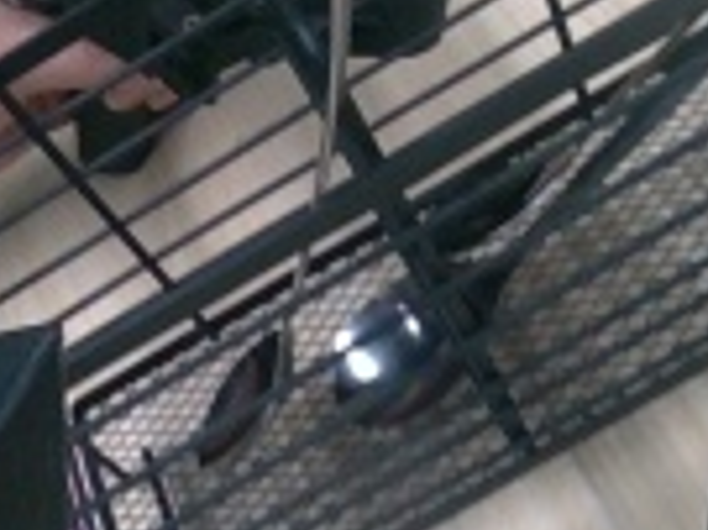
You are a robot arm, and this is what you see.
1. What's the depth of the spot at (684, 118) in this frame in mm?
around 315 millimetres
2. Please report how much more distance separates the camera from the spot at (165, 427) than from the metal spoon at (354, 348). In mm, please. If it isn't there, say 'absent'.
around 73 millimetres
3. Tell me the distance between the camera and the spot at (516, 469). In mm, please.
around 241 millimetres
